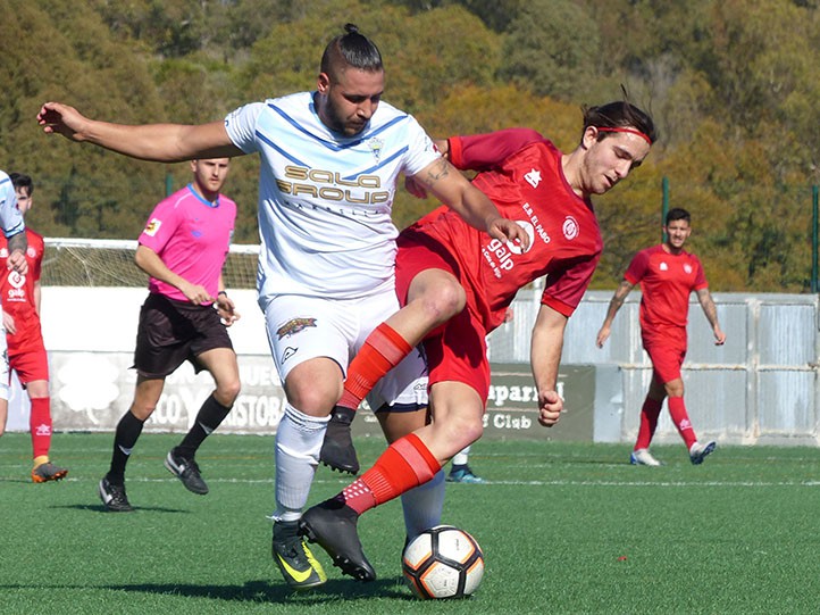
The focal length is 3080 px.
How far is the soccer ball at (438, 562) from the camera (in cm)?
1128.9
